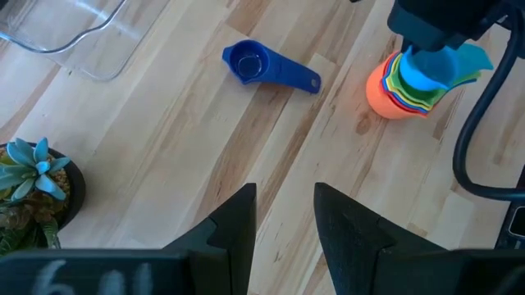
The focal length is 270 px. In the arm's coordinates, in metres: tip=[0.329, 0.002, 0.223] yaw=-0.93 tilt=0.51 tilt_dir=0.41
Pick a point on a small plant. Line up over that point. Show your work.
Small plant: at (33, 188)
Where the gripper would land: (249, 192)
Error right in the picture ~ -0.193 m
Error up in the picture ~ 0.004 m
Picture right, in the arm's axes = (cos(yaw), sin(yaw)) = (cos(-0.93), sin(-0.93)) = (0.598, -0.802)
Picture up, in the arm's axes = (-sin(yaw), cos(yaw)) = (0.802, 0.598)
Move = error right * picture right + error up * picture up = -0.193 * (0.598, -0.802) + 0.004 * (0.802, 0.598) = (-0.112, 0.157) m
Goal = tip + move = (0.329, 0.002) + (-0.112, 0.157) = (0.217, 0.159) m
Length of the move = sqrt((-0.112)**2 + 0.157**2) = 0.193 m
Lined up before the move (within 0.02 m)? 0.193 >= 0.02, so no
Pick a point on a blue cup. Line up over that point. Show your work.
Blue cup: at (267, 65)
Where the gripper would land: (249, 192)
Error right in the picture ~ 0.020 m
Error up in the picture ~ 0.161 m
Picture right, in the arm's axes = (cos(yaw), sin(yaw)) = (cos(-0.93), sin(-0.93)) = (0.598, -0.802)
Picture up, in the arm's axes = (-sin(yaw), cos(yaw)) = (0.802, 0.598)
Move = error right * picture right + error up * picture up = 0.020 * (0.598, -0.802) + 0.161 * (0.802, 0.598) = (0.141, 0.080) m
Goal = tip + move = (0.329, 0.002) + (0.141, 0.080) = (0.470, 0.082) m
Length of the move = sqrt(0.141**2 + 0.080**2) = 0.162 m
Lined up before the move (within 0.02 m)? 0.162 >= 0.02, so no
